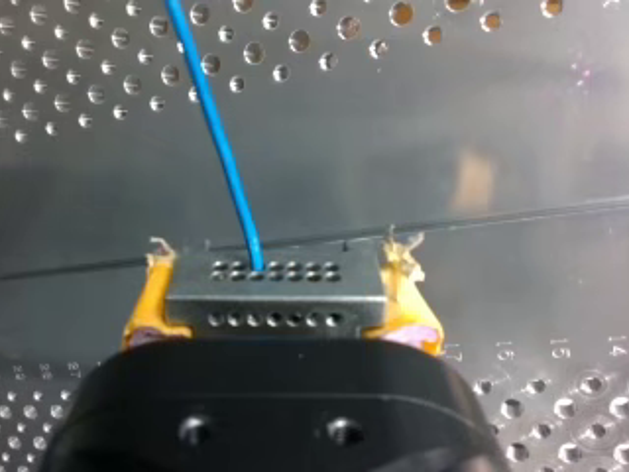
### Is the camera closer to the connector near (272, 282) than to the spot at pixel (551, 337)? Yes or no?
Yes

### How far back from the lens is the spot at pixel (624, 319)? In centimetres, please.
~22.7 centimetres

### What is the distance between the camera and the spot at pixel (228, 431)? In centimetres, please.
~7.2 centimetres

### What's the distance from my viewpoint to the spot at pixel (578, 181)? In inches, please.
~8.6 inches

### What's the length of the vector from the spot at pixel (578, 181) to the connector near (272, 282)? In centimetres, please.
~14.8 centimetres

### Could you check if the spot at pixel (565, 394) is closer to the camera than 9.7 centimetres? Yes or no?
No

